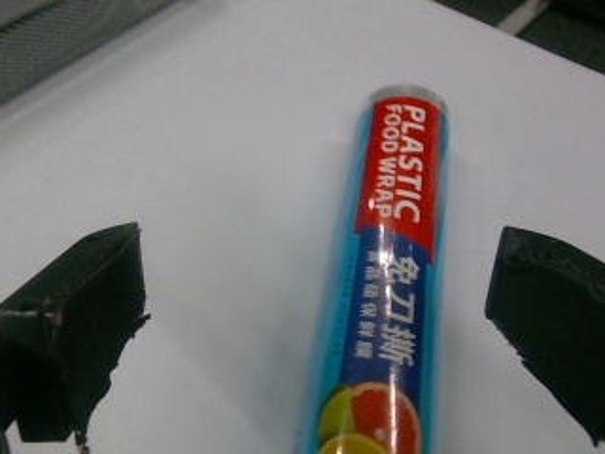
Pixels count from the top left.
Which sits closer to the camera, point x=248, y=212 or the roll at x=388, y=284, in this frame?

roll at x=388, y=284

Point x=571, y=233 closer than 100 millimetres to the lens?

No.

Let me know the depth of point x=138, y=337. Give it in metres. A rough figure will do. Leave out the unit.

0.22

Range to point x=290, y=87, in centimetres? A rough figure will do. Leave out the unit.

33

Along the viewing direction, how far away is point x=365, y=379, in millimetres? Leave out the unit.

166

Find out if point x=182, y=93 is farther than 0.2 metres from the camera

Yes.

